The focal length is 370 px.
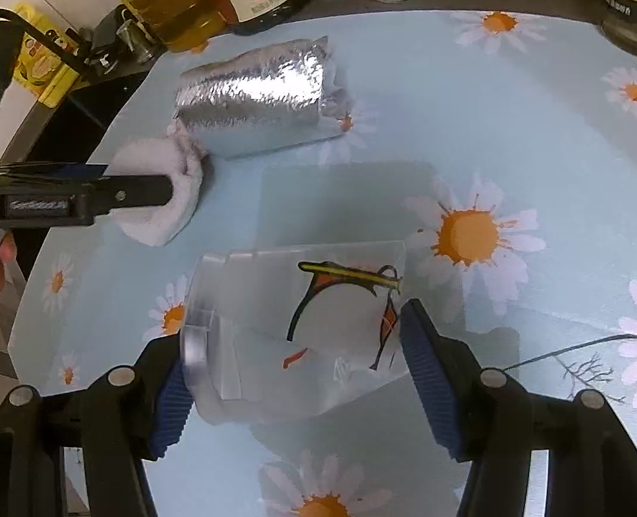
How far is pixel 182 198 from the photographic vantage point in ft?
0.68

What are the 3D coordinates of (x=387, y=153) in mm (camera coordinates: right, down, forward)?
(36, -54, 180)

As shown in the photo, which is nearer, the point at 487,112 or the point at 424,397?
the point at 424,397

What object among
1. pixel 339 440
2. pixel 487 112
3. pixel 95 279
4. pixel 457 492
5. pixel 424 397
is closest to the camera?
pixel 424 397

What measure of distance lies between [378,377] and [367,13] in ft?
0.85

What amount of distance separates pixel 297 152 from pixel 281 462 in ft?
0.55

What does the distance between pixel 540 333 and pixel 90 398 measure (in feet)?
0.48

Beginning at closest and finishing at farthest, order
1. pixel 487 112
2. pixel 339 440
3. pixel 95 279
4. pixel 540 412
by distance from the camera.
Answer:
pixel 540 412
pixel 339 440
pixel 487 112
pixel 95 279

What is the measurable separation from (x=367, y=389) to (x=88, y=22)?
32.73 inches

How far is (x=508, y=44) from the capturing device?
0.17m

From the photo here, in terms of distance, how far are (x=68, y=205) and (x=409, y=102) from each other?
0.18m

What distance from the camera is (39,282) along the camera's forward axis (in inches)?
11.82

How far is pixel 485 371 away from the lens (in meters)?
0.08

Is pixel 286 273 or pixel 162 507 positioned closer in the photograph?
pixel 286 273

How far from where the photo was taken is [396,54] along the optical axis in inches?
8.08

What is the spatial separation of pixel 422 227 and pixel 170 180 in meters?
0.14

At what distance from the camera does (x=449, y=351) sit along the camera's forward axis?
0.09 meters

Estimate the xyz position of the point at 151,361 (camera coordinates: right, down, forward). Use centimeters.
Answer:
(-4.2, 2.7, 8.4)

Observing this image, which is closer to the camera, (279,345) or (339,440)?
(279,345)

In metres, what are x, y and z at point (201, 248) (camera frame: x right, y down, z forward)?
(-0.070, -0.005, 0.211)

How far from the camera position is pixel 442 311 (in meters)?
0.14

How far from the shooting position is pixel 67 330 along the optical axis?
9.71 inches

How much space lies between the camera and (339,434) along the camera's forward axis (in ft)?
0.46
